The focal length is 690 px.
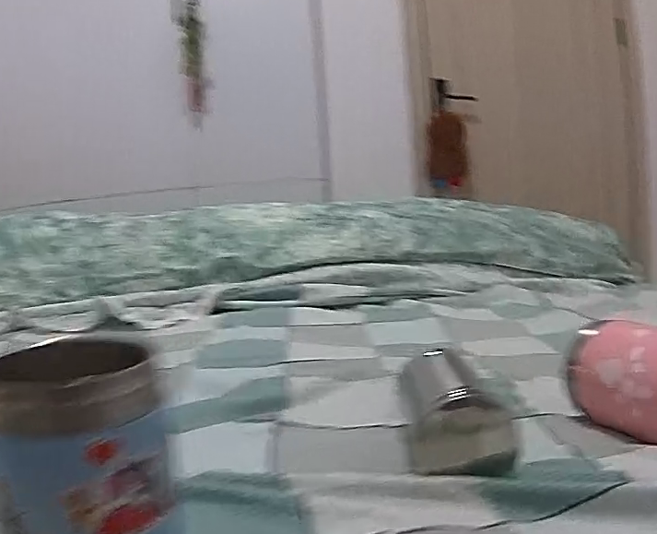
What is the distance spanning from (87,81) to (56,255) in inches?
49.20

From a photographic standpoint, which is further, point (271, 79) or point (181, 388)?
point (271, 79)

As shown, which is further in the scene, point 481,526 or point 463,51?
point 463,51

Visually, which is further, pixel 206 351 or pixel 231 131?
pixel 231 131

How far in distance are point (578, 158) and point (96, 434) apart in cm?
249.1

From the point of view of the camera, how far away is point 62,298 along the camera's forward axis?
1099mm

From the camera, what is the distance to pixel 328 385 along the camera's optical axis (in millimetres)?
611

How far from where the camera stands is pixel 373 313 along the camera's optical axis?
3.288 ft

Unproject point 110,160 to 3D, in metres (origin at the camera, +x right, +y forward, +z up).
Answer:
(-0.736, 2.265, 0.382)

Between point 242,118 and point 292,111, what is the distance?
17.0 cm

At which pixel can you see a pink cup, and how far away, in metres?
(650,386), 0.425 metres

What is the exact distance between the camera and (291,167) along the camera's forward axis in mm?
2335

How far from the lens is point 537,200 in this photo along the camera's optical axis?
244.3 centimetres

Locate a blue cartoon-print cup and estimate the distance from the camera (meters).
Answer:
[87, 480], 0.229 meters

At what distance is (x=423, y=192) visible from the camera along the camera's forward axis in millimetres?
2396

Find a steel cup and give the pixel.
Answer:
[453,421]

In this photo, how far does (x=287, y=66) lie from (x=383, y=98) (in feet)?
1.13

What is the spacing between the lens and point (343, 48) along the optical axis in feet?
7.65

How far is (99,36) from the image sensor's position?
7.313 ft

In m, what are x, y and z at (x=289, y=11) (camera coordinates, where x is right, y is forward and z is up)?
(-0.122, 2.298, 0.899)
